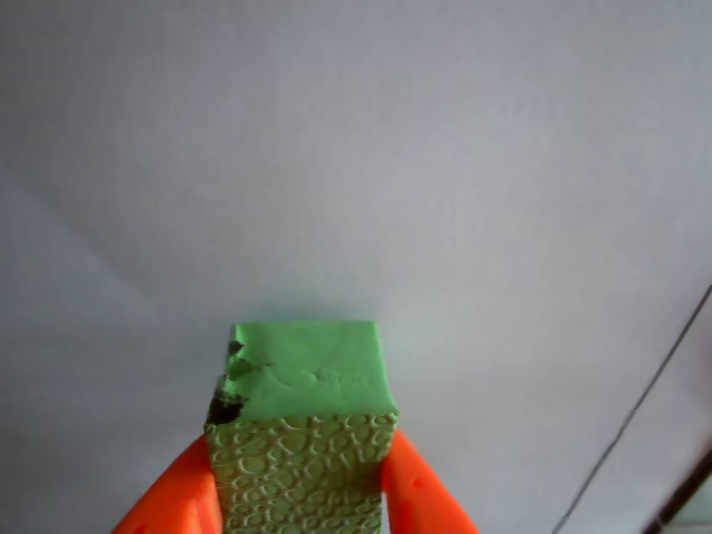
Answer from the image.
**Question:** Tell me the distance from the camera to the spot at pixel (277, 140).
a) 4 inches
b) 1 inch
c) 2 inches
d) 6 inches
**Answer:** a

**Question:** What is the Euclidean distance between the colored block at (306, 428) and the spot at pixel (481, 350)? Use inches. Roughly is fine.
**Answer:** 3 inches

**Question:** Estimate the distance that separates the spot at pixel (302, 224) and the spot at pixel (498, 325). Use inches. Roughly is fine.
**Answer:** 3 inches

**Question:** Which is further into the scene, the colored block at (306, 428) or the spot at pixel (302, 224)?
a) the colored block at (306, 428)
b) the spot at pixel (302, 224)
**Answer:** b

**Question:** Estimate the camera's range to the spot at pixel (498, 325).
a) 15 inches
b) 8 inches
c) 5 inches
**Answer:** c

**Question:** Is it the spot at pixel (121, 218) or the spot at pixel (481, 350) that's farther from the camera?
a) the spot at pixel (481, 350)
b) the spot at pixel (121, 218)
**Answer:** a

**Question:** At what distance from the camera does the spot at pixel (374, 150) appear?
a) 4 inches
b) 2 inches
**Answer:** a

